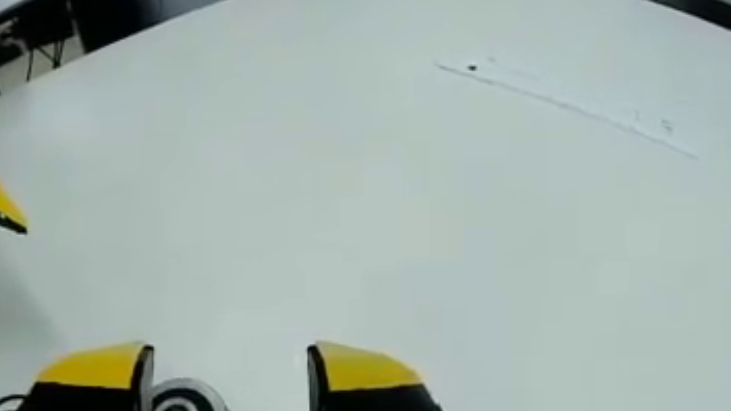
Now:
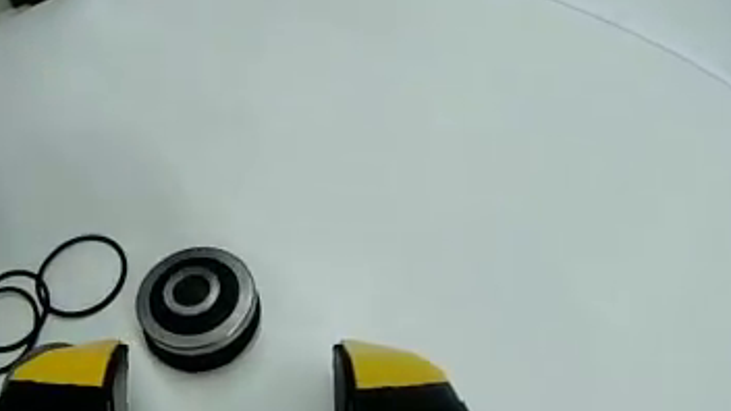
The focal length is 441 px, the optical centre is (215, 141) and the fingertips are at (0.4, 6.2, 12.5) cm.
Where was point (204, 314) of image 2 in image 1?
out of view
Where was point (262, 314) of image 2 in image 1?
out of view
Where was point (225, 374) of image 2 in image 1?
out of view
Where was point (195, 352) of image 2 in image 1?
out of view
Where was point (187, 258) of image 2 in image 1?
[170, 389]
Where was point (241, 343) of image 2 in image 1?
out of view
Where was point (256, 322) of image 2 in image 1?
out of view
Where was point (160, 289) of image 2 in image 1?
out of view
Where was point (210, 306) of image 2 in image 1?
out of view
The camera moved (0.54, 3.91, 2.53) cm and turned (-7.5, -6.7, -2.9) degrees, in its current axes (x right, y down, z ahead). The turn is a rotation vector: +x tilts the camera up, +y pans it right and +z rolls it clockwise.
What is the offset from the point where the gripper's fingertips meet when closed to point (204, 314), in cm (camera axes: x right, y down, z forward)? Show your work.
Match in image 1: out of view, so can't triangulate
Estimated depth ≈ 13.3 cm
Right of the camera ≈ -0.4 cm
Down from the camera ≈ 5.5 cm
From the fingertips = (right, down, depth) - fingertips = (-0.4, 5.5, 13.3) - (0.4, 6.2, 12.5) = (-0.8, -0.7, 0.8) cm
Between the fingers? maybe
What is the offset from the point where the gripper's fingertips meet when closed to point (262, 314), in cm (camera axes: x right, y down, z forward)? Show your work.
Match in image 1: out of view, so can't triangulate
Estimated depth ≈ 14.9 cm
Right of the camera ≈ 1.7 cm
Down from the camera ≈ 6.2 cm
From the fingertips = (right, down, depth) - fingertips = (1.7, 6.2, 14.9) - (0.4, 6.2, 12.5) = (1.3, 0.0, 2.4) cm
Between the fingers? no
